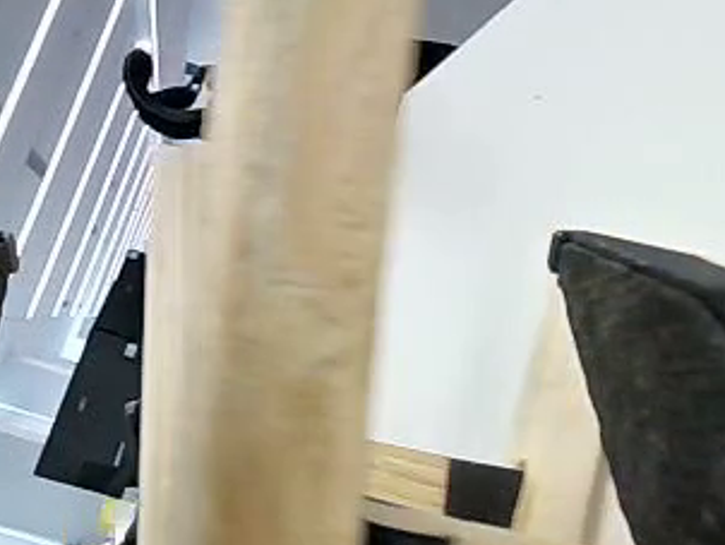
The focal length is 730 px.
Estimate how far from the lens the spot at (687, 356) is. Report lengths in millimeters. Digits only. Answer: 74
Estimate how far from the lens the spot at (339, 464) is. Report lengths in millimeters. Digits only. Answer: 76
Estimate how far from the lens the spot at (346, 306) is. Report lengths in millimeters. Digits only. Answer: 74
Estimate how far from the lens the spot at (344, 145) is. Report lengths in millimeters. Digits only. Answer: 72
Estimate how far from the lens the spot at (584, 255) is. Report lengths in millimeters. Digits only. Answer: 95
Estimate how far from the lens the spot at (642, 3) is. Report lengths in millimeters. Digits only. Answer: 403
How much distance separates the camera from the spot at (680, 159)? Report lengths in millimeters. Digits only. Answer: 326
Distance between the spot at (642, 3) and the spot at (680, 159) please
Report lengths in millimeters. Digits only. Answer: 125
